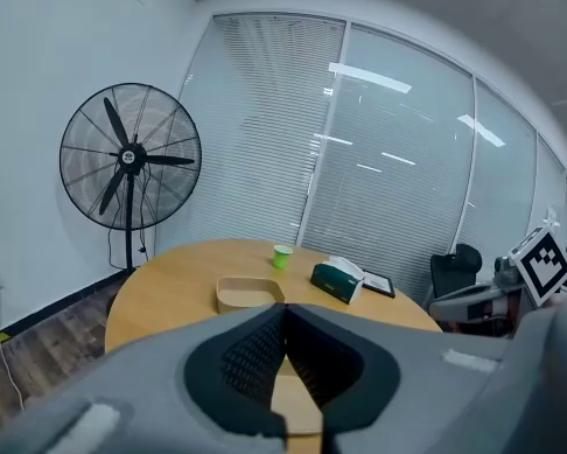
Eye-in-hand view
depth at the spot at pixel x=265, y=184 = 105.5 cm.
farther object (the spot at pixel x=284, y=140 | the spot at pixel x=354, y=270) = The spot at pixel x=284, y=140.
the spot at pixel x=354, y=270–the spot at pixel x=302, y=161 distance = 70.1 cm.
